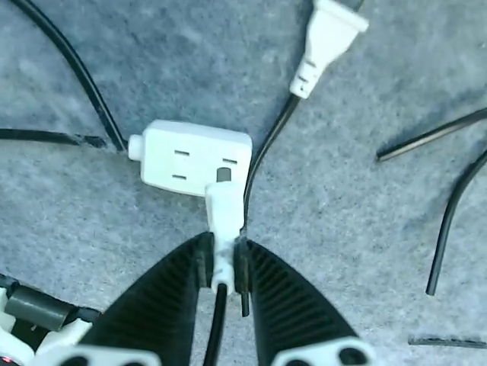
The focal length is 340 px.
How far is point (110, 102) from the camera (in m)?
0.161
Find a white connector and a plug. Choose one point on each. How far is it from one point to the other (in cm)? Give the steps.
White connector: pixel (333, 24), depth ≈ 13.5 cm
Plug: pixel (179, 155), depth ≈ 15.6 cm
Difference across the image ≈ 8.2 cm
Depth difference = 15.6 - 13.5 = 2.1 cm
Distance = √(difference across the image² + depth difference²) = √(8.2² + 2.1²) = 8.5 cm
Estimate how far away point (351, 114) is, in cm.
16.1
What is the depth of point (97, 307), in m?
0.218
